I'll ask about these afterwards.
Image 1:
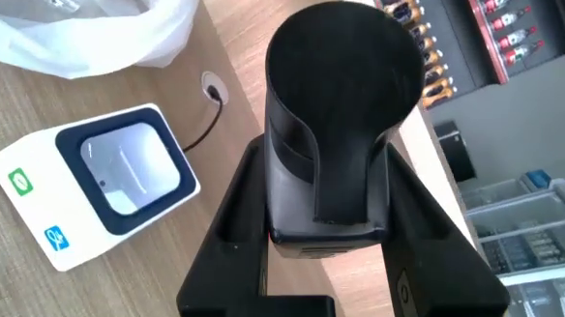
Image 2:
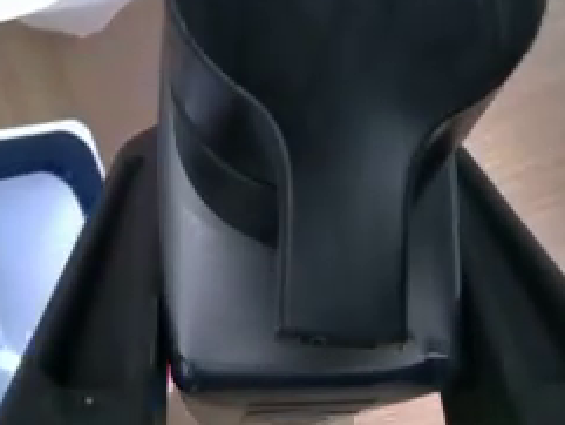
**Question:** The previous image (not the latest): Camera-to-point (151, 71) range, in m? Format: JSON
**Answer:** {"value_m": 0.388}

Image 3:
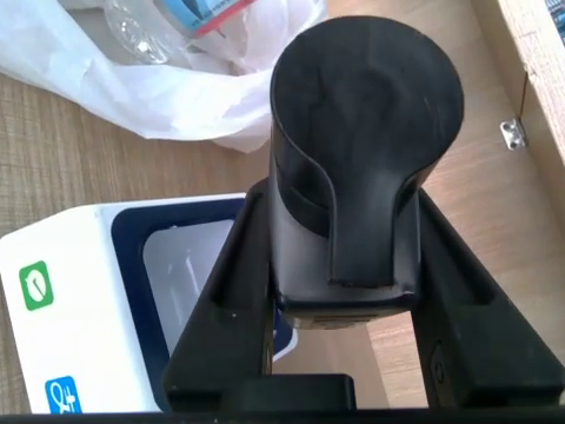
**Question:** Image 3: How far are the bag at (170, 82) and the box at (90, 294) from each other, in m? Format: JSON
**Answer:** {"value_m": 0.137}

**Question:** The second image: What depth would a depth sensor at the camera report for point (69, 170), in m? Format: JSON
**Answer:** {"value_m": 0.231}

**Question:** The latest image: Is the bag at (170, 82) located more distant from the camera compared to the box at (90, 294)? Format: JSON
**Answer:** {"value": true}

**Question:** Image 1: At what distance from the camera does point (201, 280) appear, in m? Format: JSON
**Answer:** {"value_m": 0.072}

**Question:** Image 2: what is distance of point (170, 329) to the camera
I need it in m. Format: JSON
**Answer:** {"value_m": 0.087}

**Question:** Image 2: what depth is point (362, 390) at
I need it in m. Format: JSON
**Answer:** {"value_m": 0.088}

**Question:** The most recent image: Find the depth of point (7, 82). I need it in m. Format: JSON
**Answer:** {"value_m": 0.199}

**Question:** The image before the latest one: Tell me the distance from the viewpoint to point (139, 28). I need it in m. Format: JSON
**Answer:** {"value_m": 0.420}

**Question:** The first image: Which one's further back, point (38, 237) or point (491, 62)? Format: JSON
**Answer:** {"value": "point (491, 62)"}

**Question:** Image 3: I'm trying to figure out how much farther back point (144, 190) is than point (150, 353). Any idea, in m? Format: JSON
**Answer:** {"value_m": 0.099}

